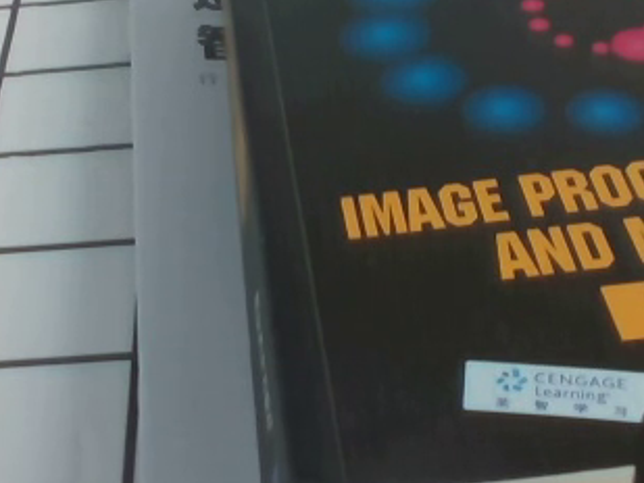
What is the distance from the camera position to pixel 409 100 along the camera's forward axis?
10.08 inches

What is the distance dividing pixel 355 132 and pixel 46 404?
0.337 feet

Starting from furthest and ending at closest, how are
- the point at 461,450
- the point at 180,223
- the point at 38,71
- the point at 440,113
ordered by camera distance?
the point at 38,71, the point at 180,223, the point at 440,113, the point at 461,450

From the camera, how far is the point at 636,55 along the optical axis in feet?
0.86

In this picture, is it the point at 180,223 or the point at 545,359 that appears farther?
the point at 180,223

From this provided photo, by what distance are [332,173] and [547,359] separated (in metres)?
0.06

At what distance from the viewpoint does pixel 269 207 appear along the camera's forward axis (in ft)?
0.78

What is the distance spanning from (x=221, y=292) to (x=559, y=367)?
0.11m

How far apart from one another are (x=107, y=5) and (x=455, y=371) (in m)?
0.26

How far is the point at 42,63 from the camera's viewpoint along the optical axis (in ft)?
1.30

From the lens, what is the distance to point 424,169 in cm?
24.1

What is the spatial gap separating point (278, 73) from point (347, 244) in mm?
55

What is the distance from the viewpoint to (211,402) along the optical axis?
0.900 ft

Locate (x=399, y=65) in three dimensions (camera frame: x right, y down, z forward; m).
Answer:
(0.016, -0.037, 0.265)

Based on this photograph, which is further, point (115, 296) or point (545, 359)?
point (115, 296)

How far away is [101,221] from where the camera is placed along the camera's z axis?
34.0 cm

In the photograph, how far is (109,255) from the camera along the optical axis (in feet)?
1.08

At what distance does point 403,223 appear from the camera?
23.0 cm

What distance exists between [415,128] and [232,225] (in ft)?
0.26

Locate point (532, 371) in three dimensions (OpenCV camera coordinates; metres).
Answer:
(0.033, 0.020, 0.202)

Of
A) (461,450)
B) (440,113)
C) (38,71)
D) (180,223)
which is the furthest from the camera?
(38,71)

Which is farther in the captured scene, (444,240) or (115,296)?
(115,296)

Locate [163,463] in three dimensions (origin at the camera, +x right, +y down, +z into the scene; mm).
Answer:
(-33, 46, 264)
